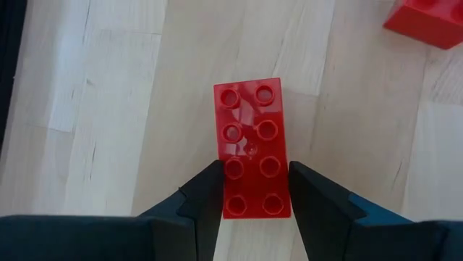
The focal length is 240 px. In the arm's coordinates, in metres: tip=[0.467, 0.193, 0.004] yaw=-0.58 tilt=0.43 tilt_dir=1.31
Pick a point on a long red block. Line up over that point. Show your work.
Long red block: pixel (251, 145)
Going straight down, the gripper lands at: (255, 173)
Error right in the image ≈ -0.001 m
Error up in the image ≈ 0.014 m
Image right, in the arm's axes = (cos(yaw), sin(yaw)) = (cos(-0.58), sin(-0.58)) = (0.836, -0.548)
Image up, in the arm's axes = (-sin(yaw), cos(yaw)) = (0.548, 0.836)
Move = error right * image right + error up * image up = -0.001 * (0.836, -0.548) + 0.014 * (0.548, 0.836) = (0.007, 0.012) m
Target = tip + move = (0.467, 0.193) + (0.007, 0.012) = (0.474, 0.205) m
Distance to move = sqrt(0.007^2 + 0.012^2) = 0.014 m
Lined up before the move (within 0.02 m)? 0.014 < 0.02, so yes
